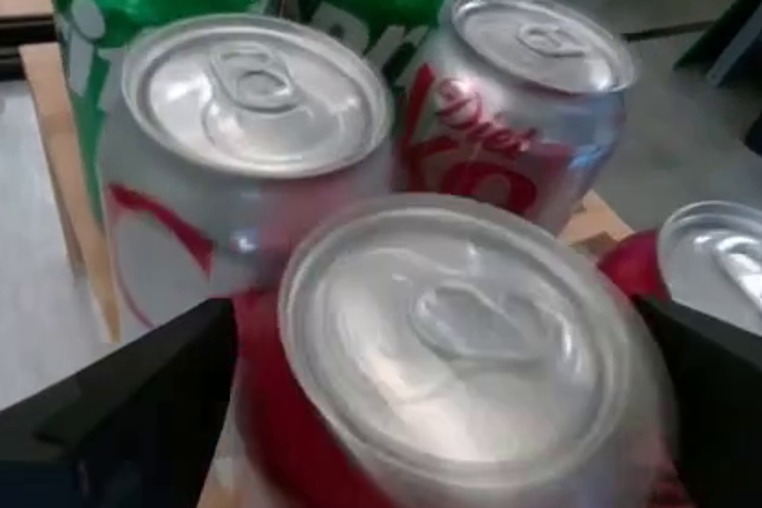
The red can at 451,343 has a depth from the camera of 3 inches.
